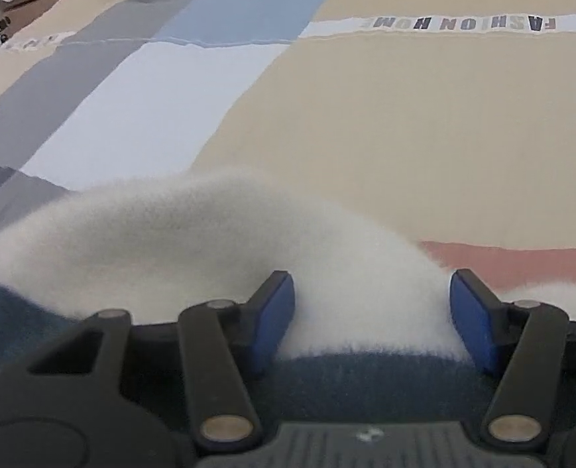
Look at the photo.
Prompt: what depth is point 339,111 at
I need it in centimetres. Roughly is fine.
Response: 30

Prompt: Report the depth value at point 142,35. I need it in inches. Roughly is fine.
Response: 19

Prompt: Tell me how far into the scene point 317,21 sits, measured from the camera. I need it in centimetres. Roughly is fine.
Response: 41

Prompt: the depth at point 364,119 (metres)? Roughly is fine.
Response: 0.29

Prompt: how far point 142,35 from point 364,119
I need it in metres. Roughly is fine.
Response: 0.31

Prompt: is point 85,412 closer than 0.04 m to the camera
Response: no

